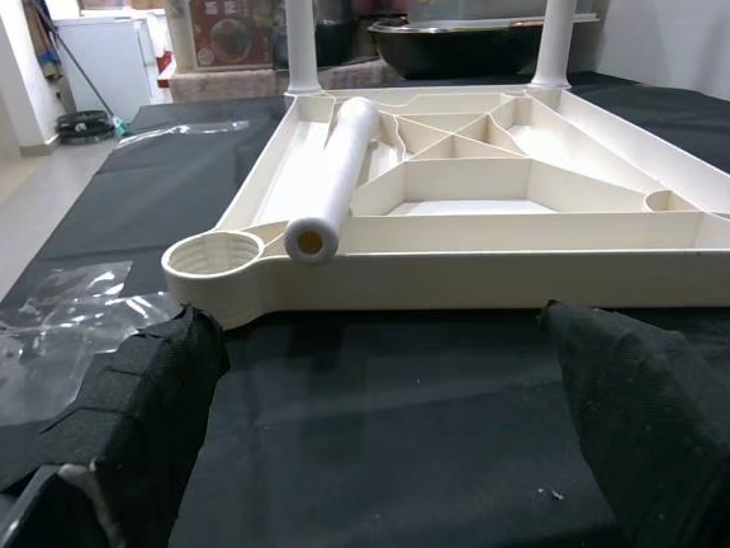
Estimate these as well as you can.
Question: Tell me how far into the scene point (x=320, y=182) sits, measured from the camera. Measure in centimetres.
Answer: ~27.5 centimetres

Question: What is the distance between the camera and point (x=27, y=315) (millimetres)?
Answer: ~283 millimetres

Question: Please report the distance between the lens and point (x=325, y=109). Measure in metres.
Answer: ~0.632 metres

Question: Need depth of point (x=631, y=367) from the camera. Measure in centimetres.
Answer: ~7.8 centimetres

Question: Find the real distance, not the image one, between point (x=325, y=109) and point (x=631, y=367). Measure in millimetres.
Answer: ~600 millimetres

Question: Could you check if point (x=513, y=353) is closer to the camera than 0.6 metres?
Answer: yes

